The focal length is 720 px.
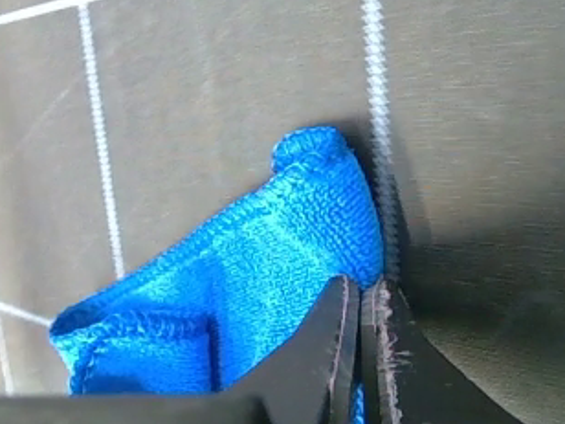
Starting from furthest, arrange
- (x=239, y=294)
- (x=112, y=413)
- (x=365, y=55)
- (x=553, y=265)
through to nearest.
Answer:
1. (x=239, y=294)
2. (x=365, y=55)
3. (x=553, y=265)
4. (x=112, y=413)

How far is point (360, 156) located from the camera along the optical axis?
0.149 meters

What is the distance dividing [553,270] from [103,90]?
0.146 m

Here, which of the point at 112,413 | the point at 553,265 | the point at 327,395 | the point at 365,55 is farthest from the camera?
the point at 365,55

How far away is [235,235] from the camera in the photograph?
16.9 cm

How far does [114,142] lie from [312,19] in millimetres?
89

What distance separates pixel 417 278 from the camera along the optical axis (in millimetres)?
144

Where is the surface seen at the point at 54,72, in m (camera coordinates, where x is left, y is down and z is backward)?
(0.071, -0.044, -0.237)

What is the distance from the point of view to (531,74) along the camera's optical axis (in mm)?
117

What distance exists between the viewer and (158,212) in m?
0.208

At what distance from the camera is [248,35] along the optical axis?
16.7 cm

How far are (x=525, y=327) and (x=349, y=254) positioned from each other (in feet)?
0.124

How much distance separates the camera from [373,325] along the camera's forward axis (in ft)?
0.412

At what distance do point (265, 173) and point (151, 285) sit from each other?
44 mm

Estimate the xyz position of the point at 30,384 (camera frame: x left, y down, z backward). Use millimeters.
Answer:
(100, 69, -300)

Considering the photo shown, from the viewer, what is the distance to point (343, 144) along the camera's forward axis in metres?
0.148

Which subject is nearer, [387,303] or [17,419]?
[17,419]

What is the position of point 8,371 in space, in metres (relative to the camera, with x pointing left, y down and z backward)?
(0.113, 0.066, -0.314)

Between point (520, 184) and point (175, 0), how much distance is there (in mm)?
104

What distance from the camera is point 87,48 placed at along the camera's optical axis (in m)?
0.220

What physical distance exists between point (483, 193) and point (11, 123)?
19.2cm

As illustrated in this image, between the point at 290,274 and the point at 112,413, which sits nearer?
the point at 112,413
